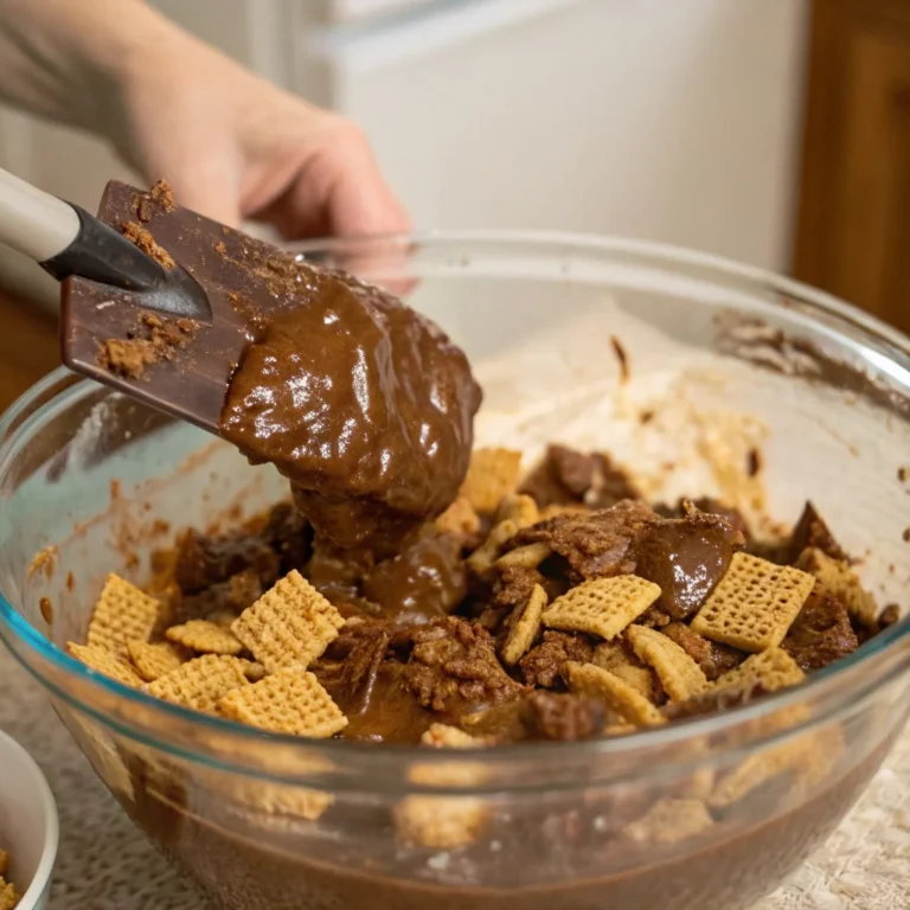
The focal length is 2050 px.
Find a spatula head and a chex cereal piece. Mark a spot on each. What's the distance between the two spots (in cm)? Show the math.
Spatula head: pixel (159, 316), depth ≈ 46.6 cm
Chex cereal piece: pixel (286, 705), depth ≈ 45.8 cm
Gap across the image ≈ 9.2 cm
Depth gap = 46.6 - 45.8 = 0.8 cm
Total distance = sqrt(gap across the image^2 + depth gap^2) = sqrt(9.2^2 + 0.8^2) = 9.2 cm
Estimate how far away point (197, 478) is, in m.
0.584
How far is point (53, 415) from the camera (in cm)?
53.0
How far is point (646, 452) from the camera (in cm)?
60.3
